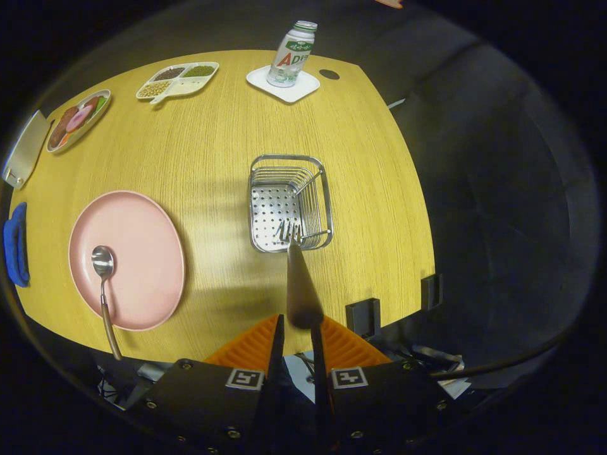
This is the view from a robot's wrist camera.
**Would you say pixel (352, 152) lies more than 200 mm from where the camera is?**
Yes.

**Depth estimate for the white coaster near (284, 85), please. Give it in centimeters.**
33.6

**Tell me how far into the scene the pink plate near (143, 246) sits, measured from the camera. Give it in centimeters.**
21.2

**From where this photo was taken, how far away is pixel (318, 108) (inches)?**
14.3

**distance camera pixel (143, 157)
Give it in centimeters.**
23.3

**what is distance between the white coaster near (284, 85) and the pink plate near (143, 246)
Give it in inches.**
17.4

